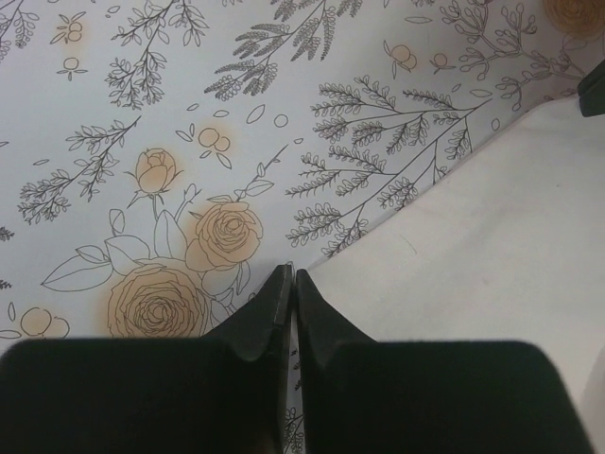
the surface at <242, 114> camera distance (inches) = 6.3
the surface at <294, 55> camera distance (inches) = 6.6
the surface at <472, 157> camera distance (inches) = 6.9
